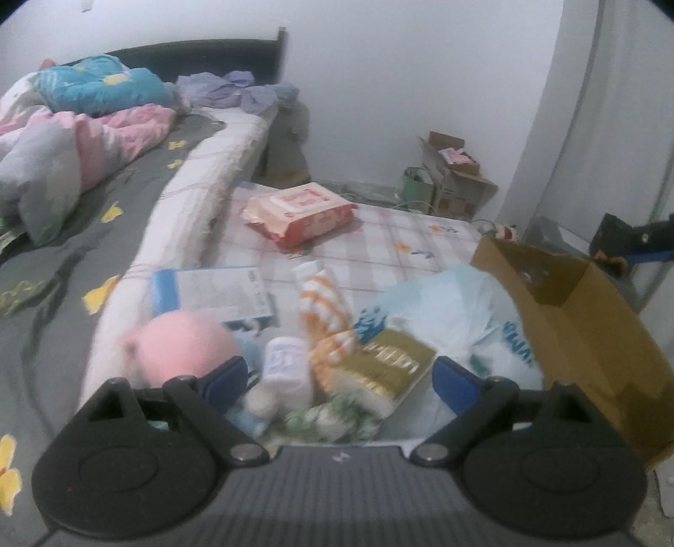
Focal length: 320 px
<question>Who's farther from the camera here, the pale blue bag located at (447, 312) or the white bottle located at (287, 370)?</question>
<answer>The pale blue bag</answer>
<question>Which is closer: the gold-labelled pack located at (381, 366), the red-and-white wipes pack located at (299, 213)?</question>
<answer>The gold-labelled pack</answer>
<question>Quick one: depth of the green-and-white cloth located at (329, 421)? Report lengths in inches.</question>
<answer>8.7 inches</answer>
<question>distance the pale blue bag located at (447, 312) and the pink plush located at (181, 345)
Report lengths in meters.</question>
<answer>0.235 meters</answer>
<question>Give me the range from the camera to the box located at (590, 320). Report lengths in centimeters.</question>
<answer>46.2 centimeters</answer>
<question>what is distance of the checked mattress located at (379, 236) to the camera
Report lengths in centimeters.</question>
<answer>58.4 centimeters</answer>
